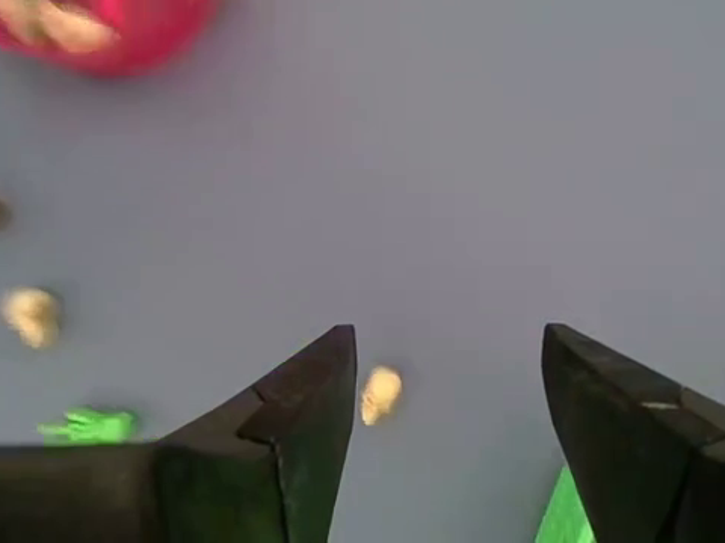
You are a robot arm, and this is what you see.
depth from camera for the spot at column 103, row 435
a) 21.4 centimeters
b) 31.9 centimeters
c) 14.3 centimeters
a
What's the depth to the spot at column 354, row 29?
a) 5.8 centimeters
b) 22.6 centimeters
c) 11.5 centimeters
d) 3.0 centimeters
b
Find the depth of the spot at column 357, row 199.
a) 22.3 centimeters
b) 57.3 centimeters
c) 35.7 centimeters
a
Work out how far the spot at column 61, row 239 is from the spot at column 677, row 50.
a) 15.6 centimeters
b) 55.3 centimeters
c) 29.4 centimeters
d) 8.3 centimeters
c
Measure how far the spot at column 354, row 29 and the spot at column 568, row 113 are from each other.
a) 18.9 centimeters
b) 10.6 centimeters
b
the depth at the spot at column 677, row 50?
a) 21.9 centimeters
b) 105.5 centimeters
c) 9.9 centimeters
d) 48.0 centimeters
a
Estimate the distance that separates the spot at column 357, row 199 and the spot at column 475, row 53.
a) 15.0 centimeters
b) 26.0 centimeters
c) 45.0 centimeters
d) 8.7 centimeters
d
